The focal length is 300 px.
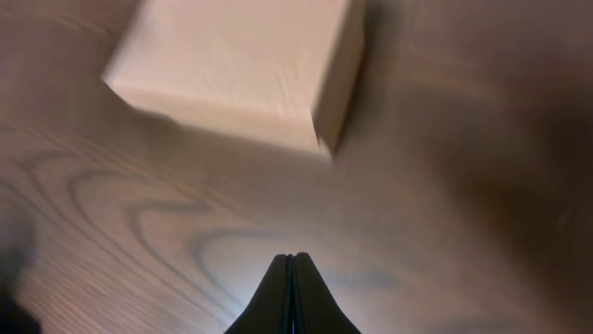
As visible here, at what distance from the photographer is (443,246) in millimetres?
250

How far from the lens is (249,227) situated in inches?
11.89

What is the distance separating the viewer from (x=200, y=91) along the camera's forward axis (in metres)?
0.233

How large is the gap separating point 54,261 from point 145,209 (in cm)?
13.6

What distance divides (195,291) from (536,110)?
35.7cm

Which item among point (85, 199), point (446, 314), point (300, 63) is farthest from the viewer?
point (85, 199)

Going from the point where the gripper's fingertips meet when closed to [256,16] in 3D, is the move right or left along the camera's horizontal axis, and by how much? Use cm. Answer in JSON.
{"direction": "left", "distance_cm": 3.0}

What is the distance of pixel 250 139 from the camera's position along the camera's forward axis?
1.082 feet

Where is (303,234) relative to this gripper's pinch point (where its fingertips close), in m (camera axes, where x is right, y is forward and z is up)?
(0.009, 0.191, -0.030)

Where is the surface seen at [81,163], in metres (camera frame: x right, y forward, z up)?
(-0.278, 0.390, 0.003)

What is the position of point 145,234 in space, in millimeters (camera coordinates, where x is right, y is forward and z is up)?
(-165, 333, -76)

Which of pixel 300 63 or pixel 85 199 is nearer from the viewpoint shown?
pixel 300 63

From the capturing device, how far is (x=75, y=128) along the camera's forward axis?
16.16 inches

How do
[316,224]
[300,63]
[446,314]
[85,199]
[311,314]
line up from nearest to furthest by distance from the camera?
[311,314], [300,63], [446,314], [316,224], [85,199]

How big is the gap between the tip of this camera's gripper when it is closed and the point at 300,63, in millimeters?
163

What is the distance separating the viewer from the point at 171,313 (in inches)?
11.80

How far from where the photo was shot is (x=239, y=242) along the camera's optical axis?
301 mm

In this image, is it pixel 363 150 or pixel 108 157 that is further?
pixel 108 157

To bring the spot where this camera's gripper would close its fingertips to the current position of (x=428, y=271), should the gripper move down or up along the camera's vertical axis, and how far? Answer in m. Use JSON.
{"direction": "down", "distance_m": 0.053}

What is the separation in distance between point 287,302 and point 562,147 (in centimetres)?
29.0

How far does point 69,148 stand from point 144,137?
0.403 feet

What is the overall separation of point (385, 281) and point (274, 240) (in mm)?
107

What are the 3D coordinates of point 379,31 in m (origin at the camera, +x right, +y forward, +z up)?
(0.093, 0.323, 0.145)

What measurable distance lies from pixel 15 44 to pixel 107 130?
29.6 cm

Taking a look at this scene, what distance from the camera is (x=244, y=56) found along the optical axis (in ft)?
0.759

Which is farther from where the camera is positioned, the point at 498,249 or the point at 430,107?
the point at 430,107

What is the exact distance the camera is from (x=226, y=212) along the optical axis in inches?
12.35
